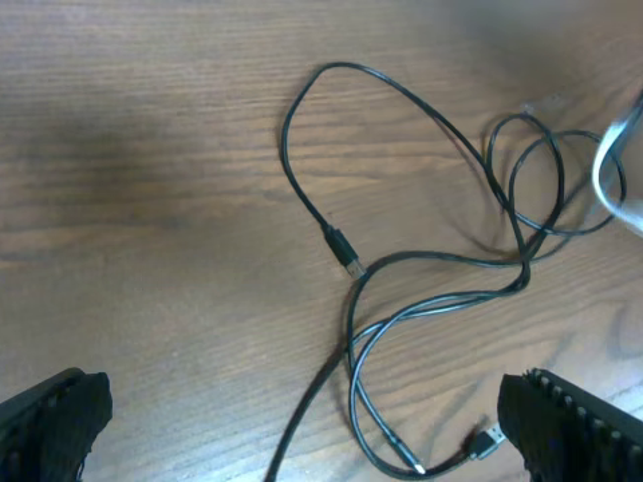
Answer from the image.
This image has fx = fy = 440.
If you measured from the camera, would pixel (437, 263) or pixel (350, 396) be closer? Tell me briefly.
Between pixel (350, 396) and pixel (437, 263), the nearer to the camera turns out to be pixel (350, 396).

